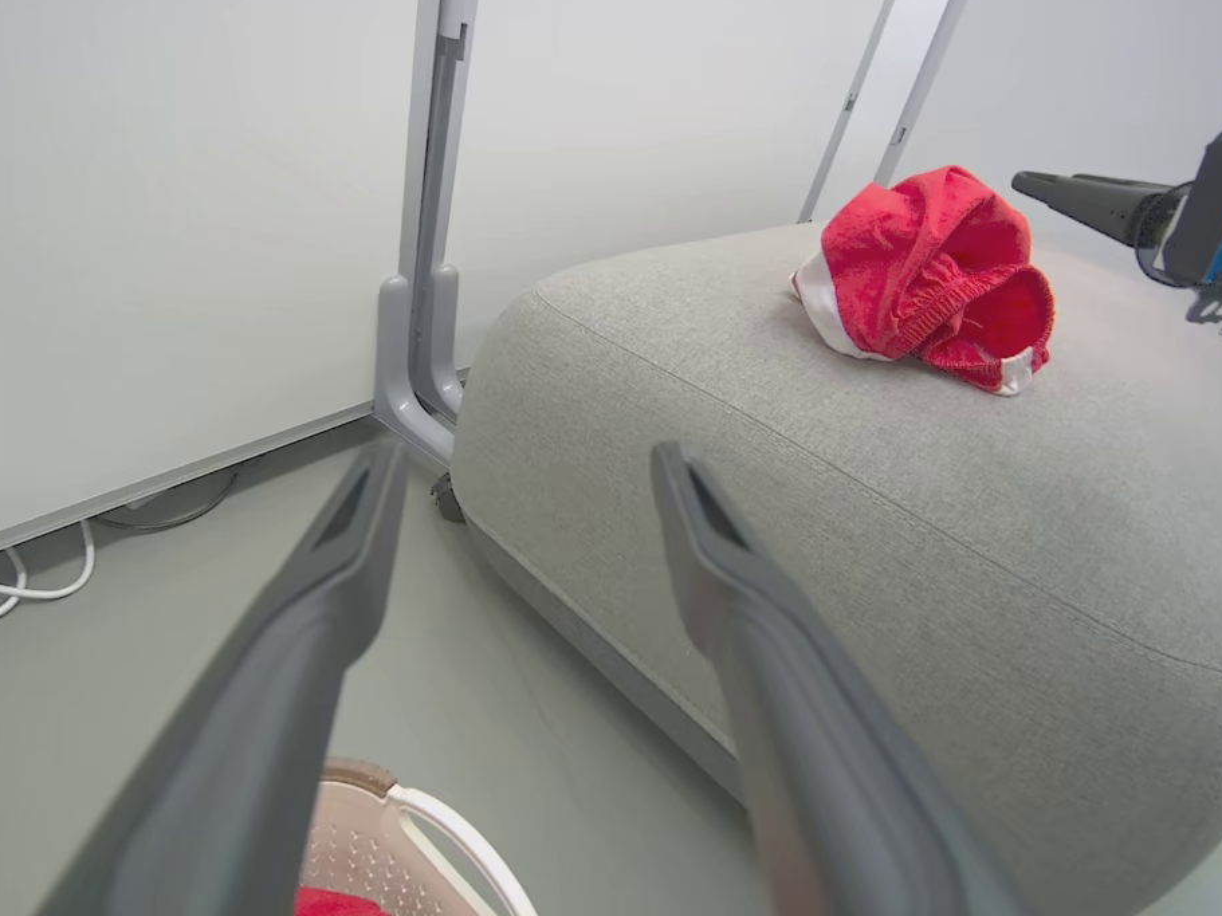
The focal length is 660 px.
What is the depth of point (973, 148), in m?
1.24
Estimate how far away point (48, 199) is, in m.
0.47
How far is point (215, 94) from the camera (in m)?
0.52
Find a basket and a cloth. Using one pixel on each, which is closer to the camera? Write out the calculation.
Basket: at (374, 860), depth ≈ 37.0 cm
Cloth: at (918, 283), depth ≈ 41.6 cm
Depths: 37.0 < 41.6
Closer: basket
